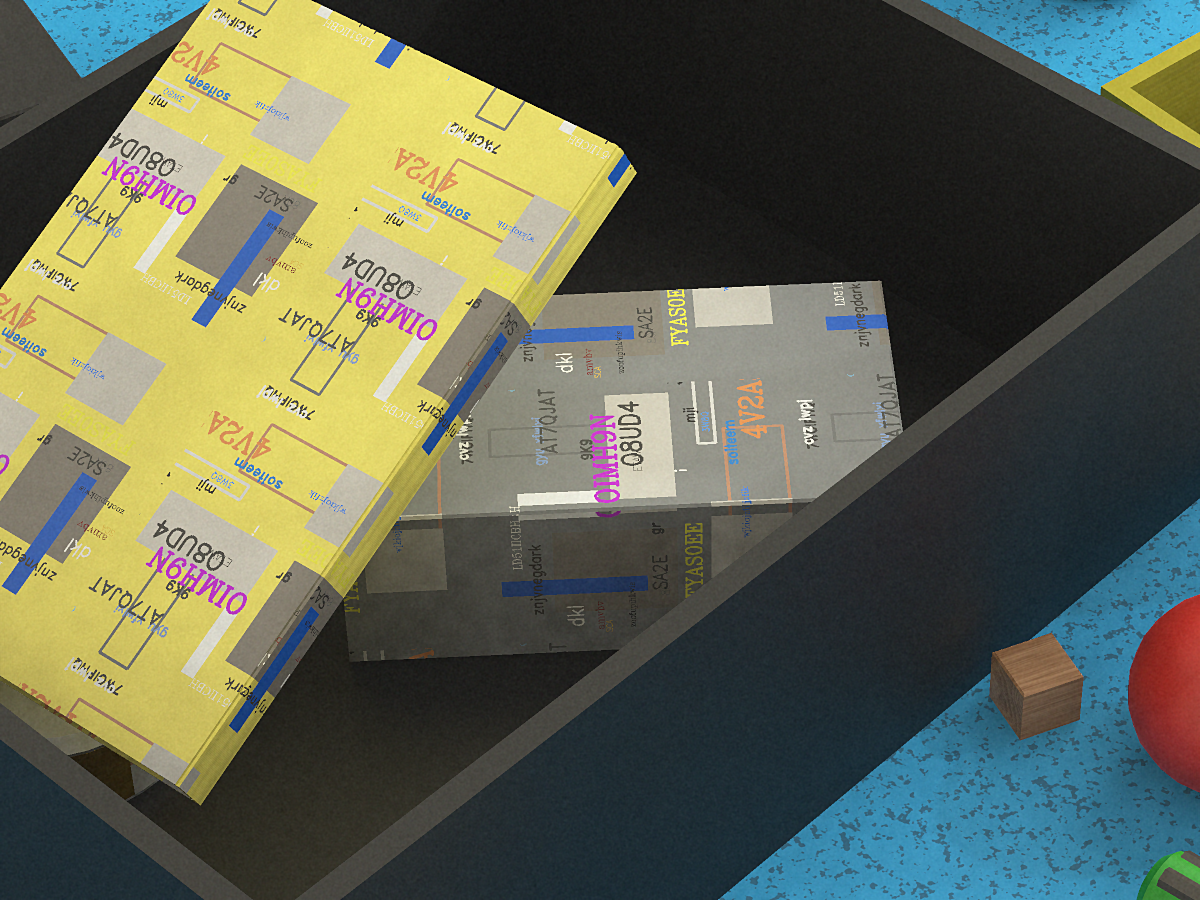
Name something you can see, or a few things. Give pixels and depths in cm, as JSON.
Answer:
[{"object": "box", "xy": [627, 466], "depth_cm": 115.2}]

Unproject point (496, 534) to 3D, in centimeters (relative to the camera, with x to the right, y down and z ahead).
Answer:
(-3.1, 2.5, 114.4)

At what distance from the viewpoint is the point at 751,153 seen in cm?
131.3

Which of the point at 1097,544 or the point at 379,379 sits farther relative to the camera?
the point at 1097,544

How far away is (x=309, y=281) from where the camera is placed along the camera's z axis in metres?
1.118

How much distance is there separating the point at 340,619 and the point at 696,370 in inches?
5.26

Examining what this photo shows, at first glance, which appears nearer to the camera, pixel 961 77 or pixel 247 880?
pixel 247 880

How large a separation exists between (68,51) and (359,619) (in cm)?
33.5

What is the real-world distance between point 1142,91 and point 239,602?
40.4 centimetres

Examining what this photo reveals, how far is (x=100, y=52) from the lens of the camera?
140.9 cm

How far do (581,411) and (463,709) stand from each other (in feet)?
0.316

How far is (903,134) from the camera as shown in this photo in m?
1.249

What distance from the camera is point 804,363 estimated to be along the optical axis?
118.3cm

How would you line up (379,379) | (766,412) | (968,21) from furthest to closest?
1. (968,21)
2. (766,412)
3. (379,379)

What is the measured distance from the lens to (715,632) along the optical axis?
1035 mm

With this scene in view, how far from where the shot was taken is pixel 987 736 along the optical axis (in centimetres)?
115.5

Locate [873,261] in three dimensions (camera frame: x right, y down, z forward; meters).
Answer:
(0.091, -0.063, 1.296)

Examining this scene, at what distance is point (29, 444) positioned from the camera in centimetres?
112.5
